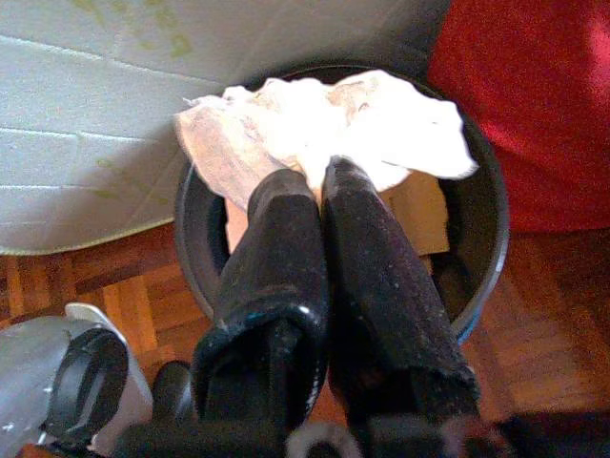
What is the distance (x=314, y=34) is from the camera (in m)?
0.355

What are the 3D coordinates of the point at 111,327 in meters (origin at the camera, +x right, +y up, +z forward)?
(-0.185, -0.096, 0.367)

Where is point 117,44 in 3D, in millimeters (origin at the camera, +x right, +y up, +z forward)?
(-147, 144, 299)

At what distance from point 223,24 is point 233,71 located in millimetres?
54

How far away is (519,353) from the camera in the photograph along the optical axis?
56.4 centimetres

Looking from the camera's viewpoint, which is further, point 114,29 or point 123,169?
point 123,169

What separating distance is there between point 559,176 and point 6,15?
1.598 ft

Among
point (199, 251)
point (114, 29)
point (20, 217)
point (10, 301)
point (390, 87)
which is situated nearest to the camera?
point (390, 87)

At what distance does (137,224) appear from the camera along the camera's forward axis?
0.633 m

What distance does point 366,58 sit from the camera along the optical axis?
0.407 meters

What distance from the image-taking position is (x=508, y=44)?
0.878 ft

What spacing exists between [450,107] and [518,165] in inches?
12.53

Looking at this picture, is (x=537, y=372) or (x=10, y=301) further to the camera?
(x=10, y=301)

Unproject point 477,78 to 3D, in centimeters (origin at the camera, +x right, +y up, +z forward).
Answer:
(14.4, 12.3, 31.4)

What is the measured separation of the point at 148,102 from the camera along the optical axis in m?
0.367

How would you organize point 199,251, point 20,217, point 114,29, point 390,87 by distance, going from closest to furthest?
point 390,87 → point 114,29 → point 199,251 → point 20,217

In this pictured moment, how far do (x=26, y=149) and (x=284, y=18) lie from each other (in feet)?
0.920

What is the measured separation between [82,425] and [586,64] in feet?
1.500

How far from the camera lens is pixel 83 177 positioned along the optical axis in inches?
17.71

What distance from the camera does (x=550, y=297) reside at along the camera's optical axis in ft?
1.877

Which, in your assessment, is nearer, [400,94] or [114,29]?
[400,94]

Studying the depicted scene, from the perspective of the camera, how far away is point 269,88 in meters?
0.120

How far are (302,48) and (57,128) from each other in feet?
0.806
